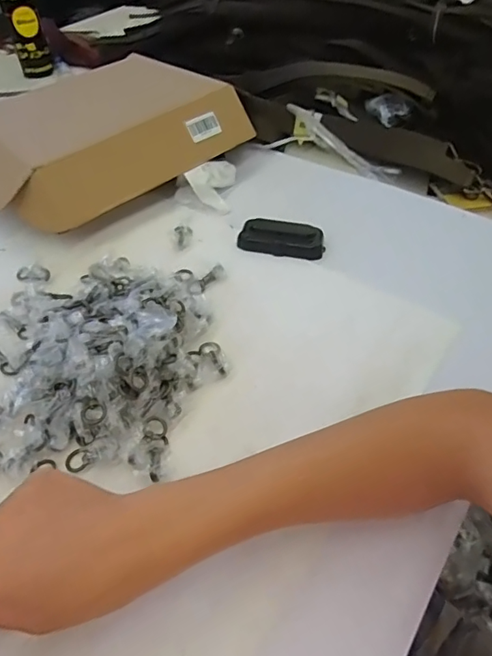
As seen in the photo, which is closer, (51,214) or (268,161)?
(51,214)

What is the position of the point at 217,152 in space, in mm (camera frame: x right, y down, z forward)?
(-42, -259, 715)

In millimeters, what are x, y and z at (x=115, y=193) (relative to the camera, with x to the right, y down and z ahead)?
(-182, -187, 673)

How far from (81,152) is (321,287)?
1.191 ft

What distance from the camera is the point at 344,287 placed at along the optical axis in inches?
23.08

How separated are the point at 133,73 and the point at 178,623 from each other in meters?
0.81

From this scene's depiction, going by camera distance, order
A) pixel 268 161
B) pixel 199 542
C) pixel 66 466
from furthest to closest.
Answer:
pixel 268 161, pixel 66 466, pixel 199 542

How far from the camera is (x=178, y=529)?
12.71 inches

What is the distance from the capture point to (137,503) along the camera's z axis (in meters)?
0.32

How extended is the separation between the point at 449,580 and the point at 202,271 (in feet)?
2.24

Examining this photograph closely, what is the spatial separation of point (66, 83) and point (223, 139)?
0.31 m

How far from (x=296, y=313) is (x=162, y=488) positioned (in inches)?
11.36

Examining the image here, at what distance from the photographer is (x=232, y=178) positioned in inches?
28.18

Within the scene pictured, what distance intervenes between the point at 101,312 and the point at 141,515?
0.25 meters

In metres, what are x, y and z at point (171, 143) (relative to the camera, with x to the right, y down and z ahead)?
(-0.105, -0.257, 0.678)

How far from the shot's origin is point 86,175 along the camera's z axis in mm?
649

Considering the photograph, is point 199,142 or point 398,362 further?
point 199,142

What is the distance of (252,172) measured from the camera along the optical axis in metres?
0.74

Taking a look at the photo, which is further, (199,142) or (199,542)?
(199,142)

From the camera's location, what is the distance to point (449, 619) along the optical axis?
44.6 centimetres

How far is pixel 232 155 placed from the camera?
0.78 metres

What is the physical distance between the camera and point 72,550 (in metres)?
0.29

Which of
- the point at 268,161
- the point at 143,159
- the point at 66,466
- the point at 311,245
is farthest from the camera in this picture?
the point at 268,161
